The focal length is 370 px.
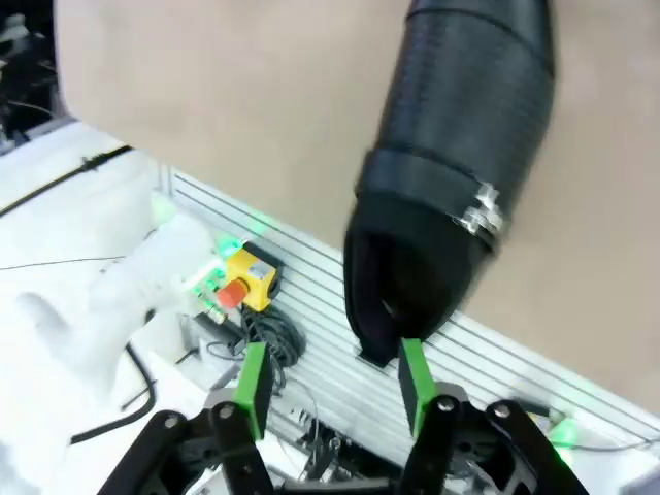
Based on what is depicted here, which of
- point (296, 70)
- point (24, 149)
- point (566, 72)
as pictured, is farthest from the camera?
point (24, 149)

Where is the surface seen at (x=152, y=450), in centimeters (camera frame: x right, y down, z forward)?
(-4.7, 5.2, 8.2)

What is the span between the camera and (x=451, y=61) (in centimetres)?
15.0

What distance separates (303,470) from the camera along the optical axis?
2.616 feet

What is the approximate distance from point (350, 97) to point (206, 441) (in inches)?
8.93

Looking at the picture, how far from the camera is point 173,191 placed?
0.66m

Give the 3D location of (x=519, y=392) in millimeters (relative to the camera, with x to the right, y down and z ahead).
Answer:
(278, 203, 478)

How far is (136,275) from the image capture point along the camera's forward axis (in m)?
0.54

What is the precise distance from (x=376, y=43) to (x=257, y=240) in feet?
1.42

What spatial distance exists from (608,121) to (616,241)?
81mm

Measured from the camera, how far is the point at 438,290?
0.19 m

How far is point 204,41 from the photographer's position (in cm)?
27.5

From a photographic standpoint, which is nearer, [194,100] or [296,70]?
[296,70]

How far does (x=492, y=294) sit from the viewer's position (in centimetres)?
27.0

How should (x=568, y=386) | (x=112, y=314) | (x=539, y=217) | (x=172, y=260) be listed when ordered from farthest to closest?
(x=172, y=260) → (x=112, y=314) → (x=568, y=386) → (x=539, y=217)

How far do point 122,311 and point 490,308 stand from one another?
20.12 inches

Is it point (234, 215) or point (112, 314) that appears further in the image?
point (234, 215)

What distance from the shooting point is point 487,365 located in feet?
1.59

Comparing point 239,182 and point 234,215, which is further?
point 234,215

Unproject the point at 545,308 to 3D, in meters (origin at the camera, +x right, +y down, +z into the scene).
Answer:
(0.163, 0.041, 0.251)

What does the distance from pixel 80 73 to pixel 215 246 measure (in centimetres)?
37.3

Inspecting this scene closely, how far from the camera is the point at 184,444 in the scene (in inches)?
3.48

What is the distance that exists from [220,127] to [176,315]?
730 mm
